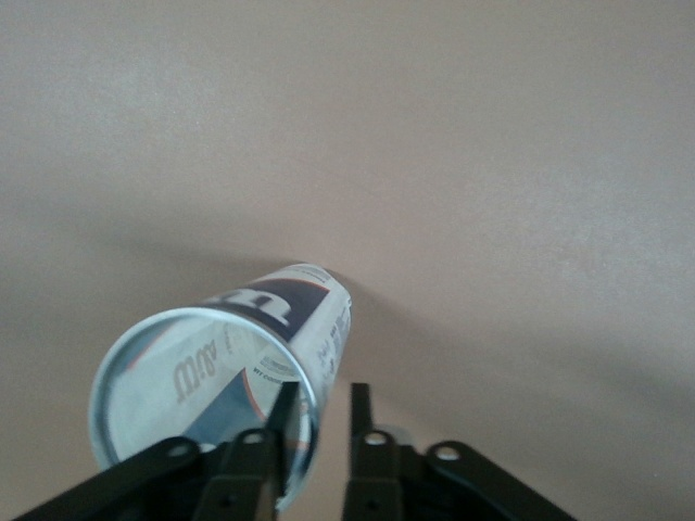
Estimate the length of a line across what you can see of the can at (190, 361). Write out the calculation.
Actual span ≈ 8.0 cm
Endpoints: (115, 343), (328, 394)
Span in the image = √((328 − 115)² + (394 − 343)²) = 219 px
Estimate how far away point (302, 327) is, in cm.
17.4
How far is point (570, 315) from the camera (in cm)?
32.6
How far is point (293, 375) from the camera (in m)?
0.274
